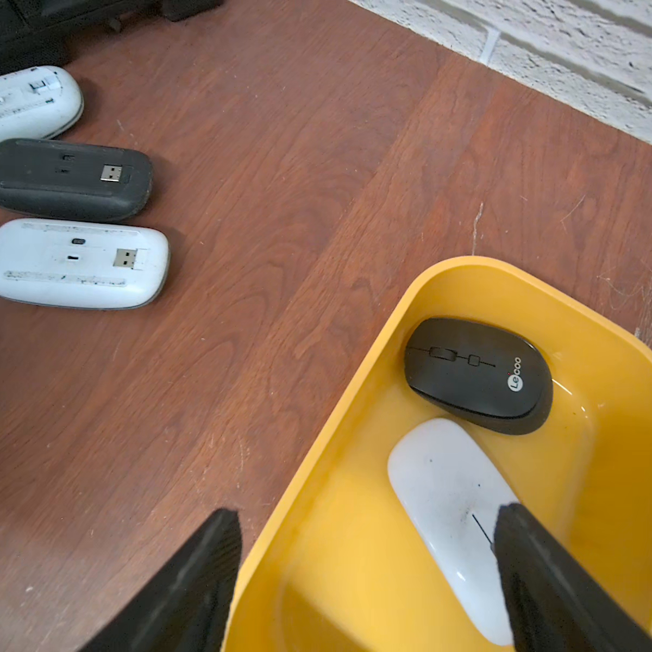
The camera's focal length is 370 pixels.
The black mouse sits 14.6 cm from the gripper's fingertips.
